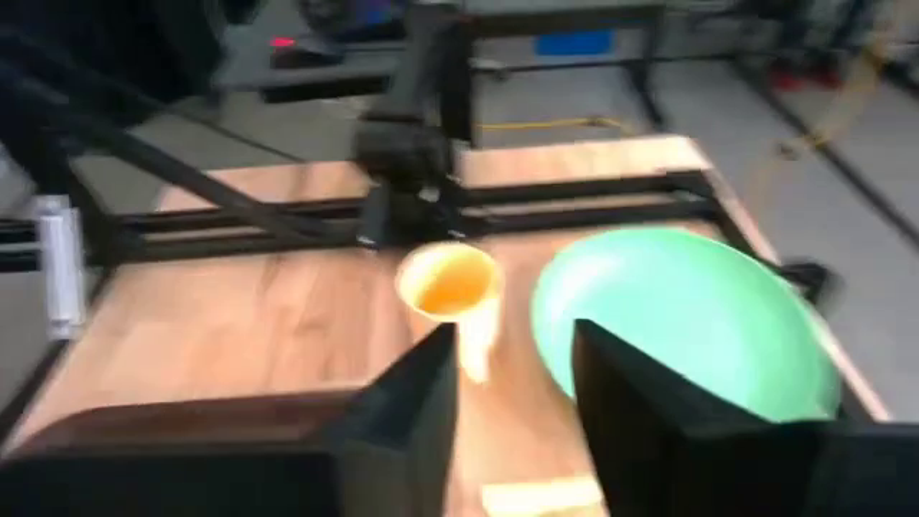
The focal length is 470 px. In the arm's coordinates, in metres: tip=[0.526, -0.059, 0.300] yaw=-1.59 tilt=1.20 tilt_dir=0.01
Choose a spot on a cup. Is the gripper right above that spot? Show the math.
Cup: at (453, 287)
Going straight down, the gripper lands: below the image
Error right in the image ≈ -0.042 m
Error up in the image ≈ 0.242 m
Image right, in the arm's axes = (cos(yaw), sin(yaw)) = (cos(-1.59), sin(-1.59)) = (-0.019, -1.000)
Image up, in the arm's axes = (-sin(yaw), cos(yaw)) = (1.000, -0.019)
Move = error right × image right + error up × image up = -0.042 × (-0.019, -1.000) + 0.242 × (1.000, -0.019) = (0.243, 0.037) m
New position = tip + move = (0.526, -0.059) + (0.243, 0.037) = (0.769, -0.022) m
Distance to move = √(0.243² + 0.037²) = 0.246 m
Lined up (within 0.02 m)? 0.246 ≥ 0.02, so no
